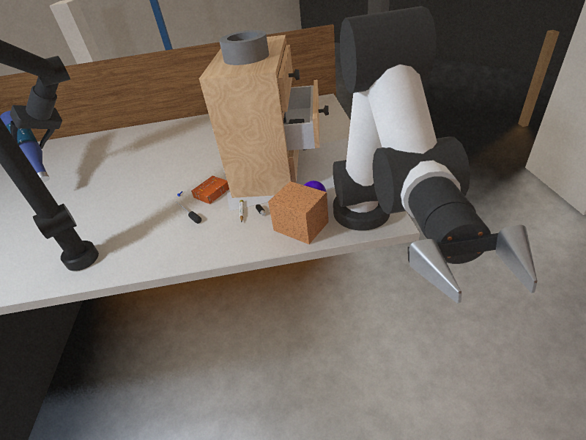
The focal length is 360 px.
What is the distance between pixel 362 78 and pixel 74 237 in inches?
28.15

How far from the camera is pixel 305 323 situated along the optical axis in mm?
1508

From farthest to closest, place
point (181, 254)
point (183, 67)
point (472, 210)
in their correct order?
point (183, 67) → point (181, 254) → point (472, 210)

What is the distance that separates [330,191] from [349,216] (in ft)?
0.535

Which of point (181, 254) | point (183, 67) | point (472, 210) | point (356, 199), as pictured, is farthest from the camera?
point (183, 67)

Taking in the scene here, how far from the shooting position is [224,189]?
3.347 feet

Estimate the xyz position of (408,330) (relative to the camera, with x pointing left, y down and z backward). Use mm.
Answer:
(-463, 443, -1432)

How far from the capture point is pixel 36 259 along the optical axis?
0.894 metres

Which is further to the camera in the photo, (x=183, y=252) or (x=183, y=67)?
(x=183, y=67)

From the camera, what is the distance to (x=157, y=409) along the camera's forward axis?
1303 mm

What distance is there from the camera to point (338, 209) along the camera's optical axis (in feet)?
2.816

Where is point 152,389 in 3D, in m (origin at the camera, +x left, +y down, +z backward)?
(0.537, 0.646, -1.364)

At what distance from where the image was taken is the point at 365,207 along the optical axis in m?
0.831

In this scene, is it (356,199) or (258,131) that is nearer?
(356,199)

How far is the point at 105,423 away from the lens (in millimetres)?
1286

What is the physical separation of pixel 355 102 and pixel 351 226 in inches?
12.49

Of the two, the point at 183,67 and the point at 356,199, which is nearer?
the point at 356,199

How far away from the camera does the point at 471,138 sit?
2.496 meters

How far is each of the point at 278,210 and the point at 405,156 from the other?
1.178 ft

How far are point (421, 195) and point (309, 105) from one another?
0.718m

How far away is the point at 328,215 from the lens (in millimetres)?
898

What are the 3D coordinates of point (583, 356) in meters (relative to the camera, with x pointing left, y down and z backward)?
(-1.041, 0.489, -1.278)

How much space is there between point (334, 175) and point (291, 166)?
151 millimetres
